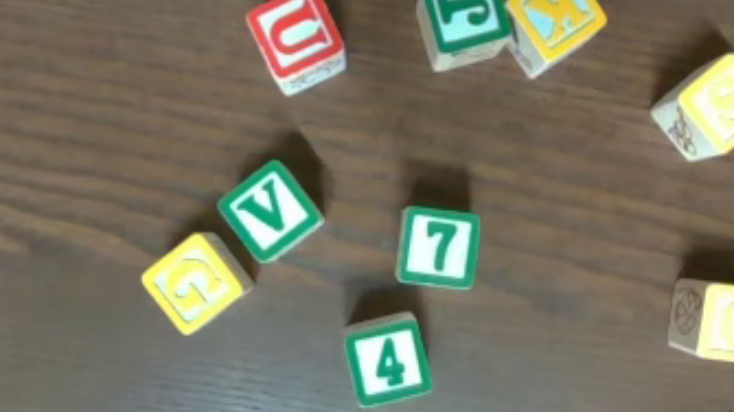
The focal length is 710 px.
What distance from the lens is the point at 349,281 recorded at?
30.9 cm

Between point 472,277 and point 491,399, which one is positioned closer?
point 472,277

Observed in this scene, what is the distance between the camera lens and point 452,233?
279mm

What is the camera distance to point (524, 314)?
1.011 ft

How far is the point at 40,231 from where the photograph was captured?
31.0 cm

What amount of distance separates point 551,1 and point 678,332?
0.148m

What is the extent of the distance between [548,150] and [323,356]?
13.3 centimetres

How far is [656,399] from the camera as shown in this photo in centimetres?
30.6

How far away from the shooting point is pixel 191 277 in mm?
279

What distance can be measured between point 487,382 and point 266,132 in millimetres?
145

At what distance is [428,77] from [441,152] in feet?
0.107

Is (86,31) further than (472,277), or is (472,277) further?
(86,31)

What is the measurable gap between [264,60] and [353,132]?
0.050 metres

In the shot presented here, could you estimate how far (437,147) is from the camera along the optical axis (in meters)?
0.312

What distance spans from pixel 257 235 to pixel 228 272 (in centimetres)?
1.8

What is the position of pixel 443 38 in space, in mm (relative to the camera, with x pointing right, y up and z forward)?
(30, 65, 284)

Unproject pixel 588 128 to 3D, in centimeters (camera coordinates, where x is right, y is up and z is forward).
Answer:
(9.6, 3.3, 31.2)

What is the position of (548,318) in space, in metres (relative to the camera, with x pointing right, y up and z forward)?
(0.080, -0.050, 0.308)

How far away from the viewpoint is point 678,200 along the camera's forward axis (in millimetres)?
311

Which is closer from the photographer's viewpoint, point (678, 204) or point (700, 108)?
point (700, 108)

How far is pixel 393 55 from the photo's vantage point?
314mm
